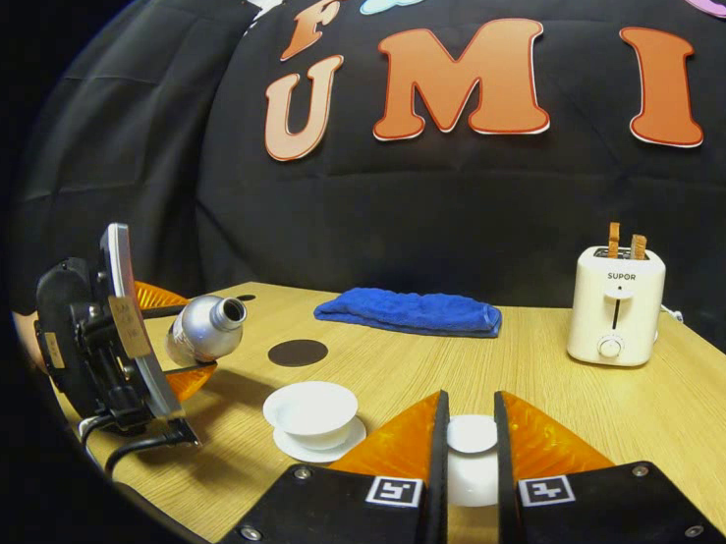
| distance between the spot at pixel (466, 46) and the bare wood table at (700, 427) (cm) | 75 |
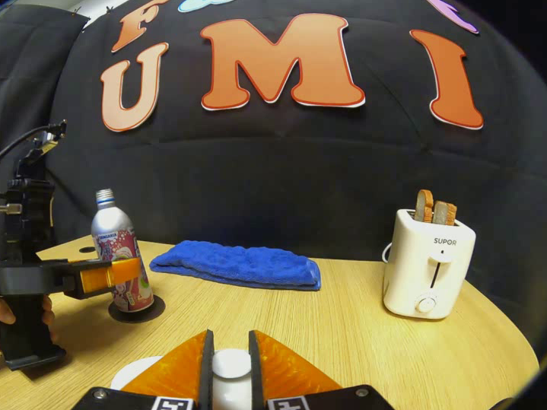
| distance between the folded blue towel at (237, 263) and the wooden table at (348, 344) (cm) | 27 |
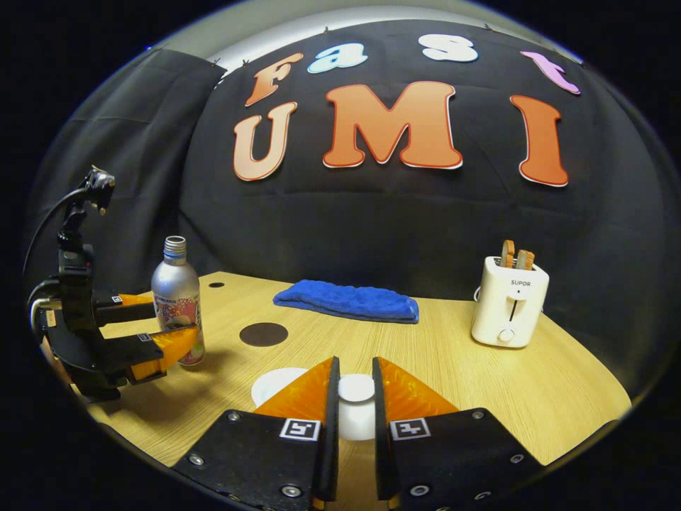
| distance between the spot at pixel (504, 127) and the small white teacup lid at (357, 389) (cm) | 61 |
